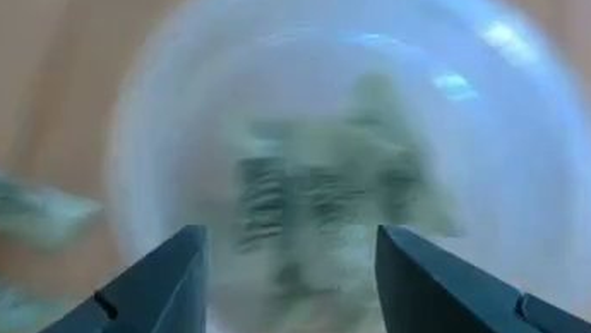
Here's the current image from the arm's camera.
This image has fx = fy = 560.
### distance from camera to the translucent cup at pixel 513,181 in cm?
By my estimate, the translucent cup at pixel 513,181 is 16.1 centimeters from the camera.

### distance from camera to pixel 302,136 in cm?
By my estimate, pixel 302,136 is 16.7 centimeters from the camera.

### distance from camera to pixel 430,9 in cm?
By my estimate, pixel 430,9 is 15.8 centimeters from the camera.

### distance from camera to pixel 470,9 in cm?
By my estimate, pixel 470,9 is 15.4 centimeters from the camera.

### distance from camera to pixel 38,71 in cm?
By my estimate, pixel 38,71 is 19.7 centimeters from the camera.

